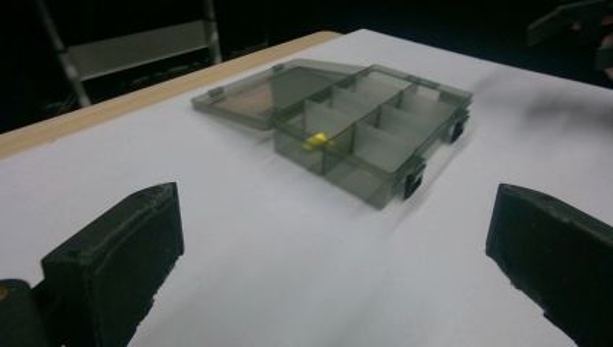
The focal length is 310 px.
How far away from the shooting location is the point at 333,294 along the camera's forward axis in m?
0.21

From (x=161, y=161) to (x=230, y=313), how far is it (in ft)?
0.58

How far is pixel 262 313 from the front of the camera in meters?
0.20

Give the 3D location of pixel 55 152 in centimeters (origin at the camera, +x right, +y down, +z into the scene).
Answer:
(-25.1, -2.1, 31.1)

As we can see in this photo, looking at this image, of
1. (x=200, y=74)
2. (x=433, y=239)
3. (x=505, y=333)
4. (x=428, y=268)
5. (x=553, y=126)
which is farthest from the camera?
(x=200, y=74)

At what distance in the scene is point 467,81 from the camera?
484 mm

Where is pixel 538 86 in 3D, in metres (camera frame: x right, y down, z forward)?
(0.358, -0.135, 0.480)

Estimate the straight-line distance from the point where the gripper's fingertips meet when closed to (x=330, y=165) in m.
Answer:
0.16

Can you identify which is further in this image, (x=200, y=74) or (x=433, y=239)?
(x=200, y=74)

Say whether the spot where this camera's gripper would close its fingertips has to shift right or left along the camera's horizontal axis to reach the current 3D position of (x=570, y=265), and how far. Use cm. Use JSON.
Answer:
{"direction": "right", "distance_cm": 4.7}

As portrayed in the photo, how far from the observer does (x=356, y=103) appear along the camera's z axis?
0.34 m

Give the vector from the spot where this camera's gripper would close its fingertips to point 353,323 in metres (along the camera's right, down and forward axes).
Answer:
(0.020, 0.086, 0.082)

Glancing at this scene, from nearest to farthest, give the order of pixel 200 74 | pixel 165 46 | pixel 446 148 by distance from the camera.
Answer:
pixel 446 148 → pixel 200 74 → pixel 165 46

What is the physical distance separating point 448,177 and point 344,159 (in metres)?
0.12

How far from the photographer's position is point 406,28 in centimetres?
80.5

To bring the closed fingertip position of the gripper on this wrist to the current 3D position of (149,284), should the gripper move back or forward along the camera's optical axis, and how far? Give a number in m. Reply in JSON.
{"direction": "back", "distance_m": 0.042}

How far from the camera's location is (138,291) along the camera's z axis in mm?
67

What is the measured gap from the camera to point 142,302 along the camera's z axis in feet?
0.23

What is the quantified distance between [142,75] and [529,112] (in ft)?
6.87

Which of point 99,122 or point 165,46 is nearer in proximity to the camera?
point 99,122

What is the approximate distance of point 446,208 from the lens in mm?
273

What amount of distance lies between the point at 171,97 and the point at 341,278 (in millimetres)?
358

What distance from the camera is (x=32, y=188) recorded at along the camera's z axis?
27.3 centimetres

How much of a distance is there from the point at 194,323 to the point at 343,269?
0.10 metres

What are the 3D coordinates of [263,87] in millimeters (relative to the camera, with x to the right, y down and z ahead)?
(-59, -119, 432)

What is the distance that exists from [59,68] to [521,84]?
5.535 feet

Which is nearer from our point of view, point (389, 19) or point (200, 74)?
point (200, 74)
